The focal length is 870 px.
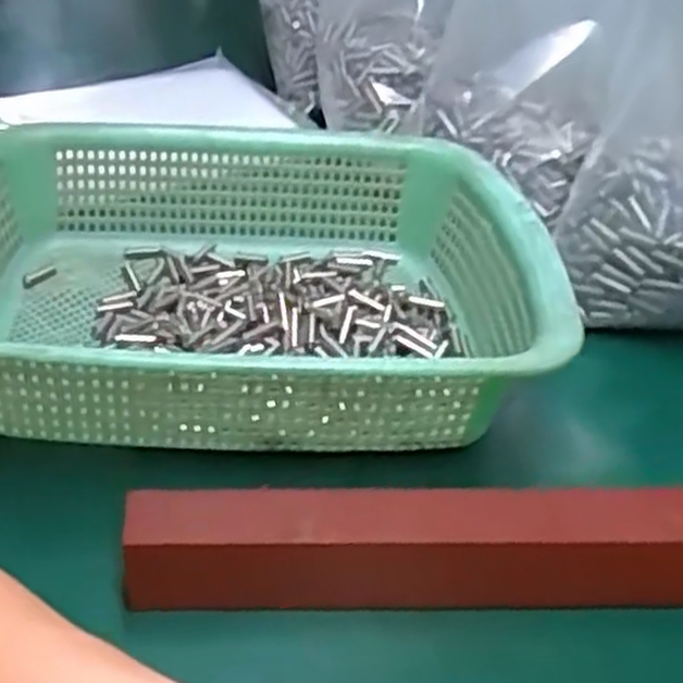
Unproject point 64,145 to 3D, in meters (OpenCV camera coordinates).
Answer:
(-0.161, -0.114, 0.486)

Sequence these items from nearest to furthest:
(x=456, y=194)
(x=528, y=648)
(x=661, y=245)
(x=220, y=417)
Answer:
(x=528, y=648) → (x=220, y=417) → (x=661, y=245) → (x=456, y=194)

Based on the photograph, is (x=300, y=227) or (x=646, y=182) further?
(x=300, y=227)

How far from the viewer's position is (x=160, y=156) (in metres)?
0.498

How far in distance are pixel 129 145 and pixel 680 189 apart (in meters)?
0.298

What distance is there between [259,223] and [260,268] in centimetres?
3.9

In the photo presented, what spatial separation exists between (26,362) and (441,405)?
0.174m

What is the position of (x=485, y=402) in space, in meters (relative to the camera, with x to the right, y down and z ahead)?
(0.064, 0.027, 0.408)

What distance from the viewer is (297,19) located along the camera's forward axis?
73.2cm

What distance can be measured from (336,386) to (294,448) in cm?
4.9

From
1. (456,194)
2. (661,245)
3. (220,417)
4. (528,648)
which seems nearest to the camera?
(528,648)

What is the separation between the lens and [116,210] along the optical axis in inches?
20.19

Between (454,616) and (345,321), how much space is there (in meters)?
0.156

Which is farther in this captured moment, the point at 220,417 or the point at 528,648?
the point at 220,417

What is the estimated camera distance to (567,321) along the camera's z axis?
384 millimetres

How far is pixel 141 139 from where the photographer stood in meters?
0.492

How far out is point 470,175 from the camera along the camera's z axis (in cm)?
50.8

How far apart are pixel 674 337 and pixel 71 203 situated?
1.157 feet

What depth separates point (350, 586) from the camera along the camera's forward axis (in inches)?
13.19

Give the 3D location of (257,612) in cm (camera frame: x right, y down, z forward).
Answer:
(-3.3, 10.2, 33.7)

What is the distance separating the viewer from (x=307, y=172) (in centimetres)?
51.8

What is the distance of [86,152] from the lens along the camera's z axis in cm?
48.5
